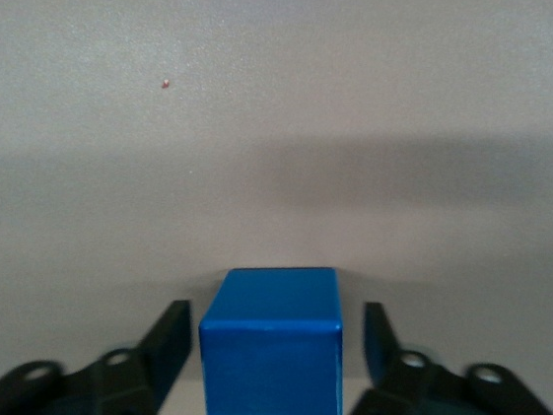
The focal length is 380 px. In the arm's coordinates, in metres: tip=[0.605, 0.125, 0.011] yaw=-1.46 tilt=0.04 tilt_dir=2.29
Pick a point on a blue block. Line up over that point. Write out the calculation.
Blue block: pixel (272, 340)
Spot straight below the gripper: (280, 318)
Error right in the image: about 0.000 m
Error up in the image: about 0.007 m, after correcting for the viewing angle (in raw pixels, the point is below the landing spot)
Image right, in the arm's axes = (cos(yaw), sin(yaw)) = (cos(-1.46), sin(-1.46)) = (0.111, -0.994)
Image up, in the arm's axes = (-sin(yaw), cos(yaw)) = (0.994, 0.111)
Move = error right * image right + error up * image up = 0.000 * (0.111, -0.994) + 0.007 * (0.994, 0.111) = (0.007, 0.001) m
New position = tip + move = (0.605, 0.125) + (0.007, 0.001) = (0.612, 0.126) m
Distance to move = sqrt(0.007^2 + 0.001^2) = 0.007 m
Lined up before the move (within 0.02 m)? 0.007 < 0.02, so yes
